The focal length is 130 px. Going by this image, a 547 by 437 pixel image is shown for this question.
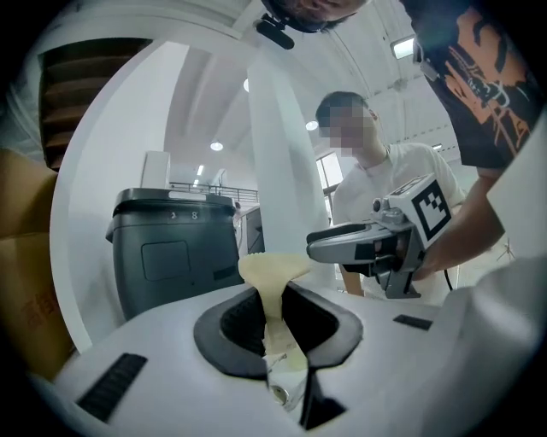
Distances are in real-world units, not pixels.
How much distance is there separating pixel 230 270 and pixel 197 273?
141 millimetres

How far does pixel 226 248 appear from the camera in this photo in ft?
1.72

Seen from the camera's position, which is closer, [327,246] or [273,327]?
[273,327]

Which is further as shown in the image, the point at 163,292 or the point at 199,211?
the point at 199,211

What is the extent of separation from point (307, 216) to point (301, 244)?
100mm

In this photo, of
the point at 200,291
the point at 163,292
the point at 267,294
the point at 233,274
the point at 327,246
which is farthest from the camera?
the point at 233,274

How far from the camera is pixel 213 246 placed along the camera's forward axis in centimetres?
47.3

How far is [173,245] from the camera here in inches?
14.10

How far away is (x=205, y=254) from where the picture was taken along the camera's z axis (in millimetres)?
440

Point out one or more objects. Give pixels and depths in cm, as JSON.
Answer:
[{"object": "cream-coloured toothbrush", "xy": [272, 274], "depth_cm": 8.8}]

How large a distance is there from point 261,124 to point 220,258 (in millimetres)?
647

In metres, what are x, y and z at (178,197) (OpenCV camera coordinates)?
(-0.303, -0.062, 0.350)

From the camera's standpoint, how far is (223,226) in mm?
532

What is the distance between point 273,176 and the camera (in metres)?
0.51

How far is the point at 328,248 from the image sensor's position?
136mm

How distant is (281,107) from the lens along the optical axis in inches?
18.62

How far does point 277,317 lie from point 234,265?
0.49m

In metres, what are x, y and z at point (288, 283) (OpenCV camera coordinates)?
(0.011, 0.050, 0.090)
